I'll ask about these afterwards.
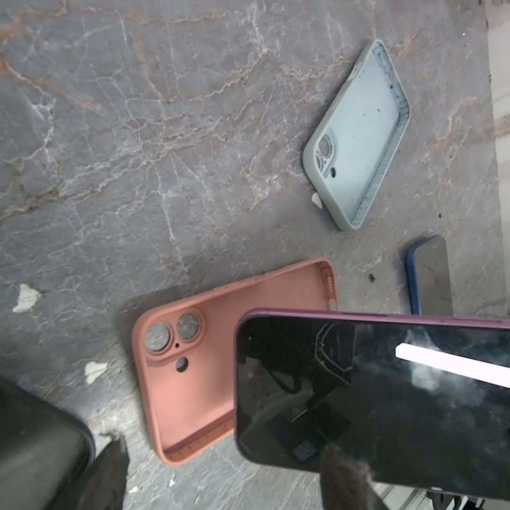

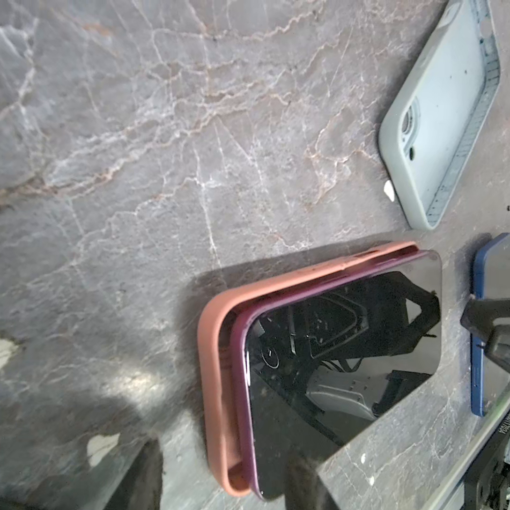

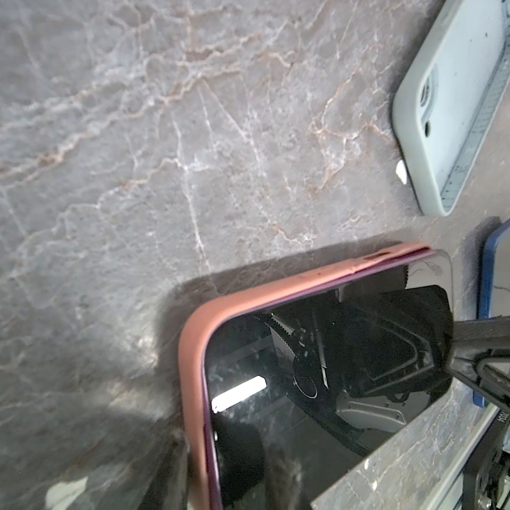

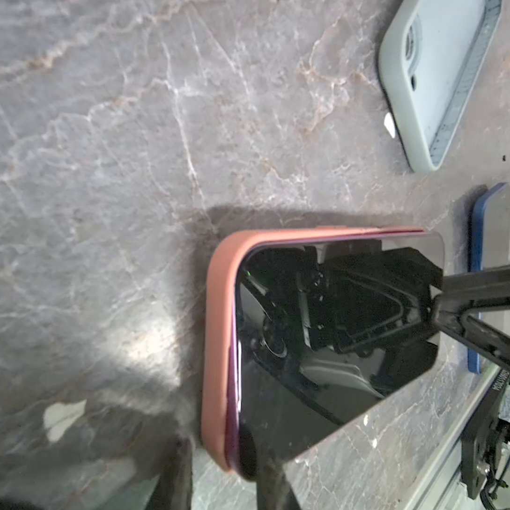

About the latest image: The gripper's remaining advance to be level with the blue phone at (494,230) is seventeen centimetres.
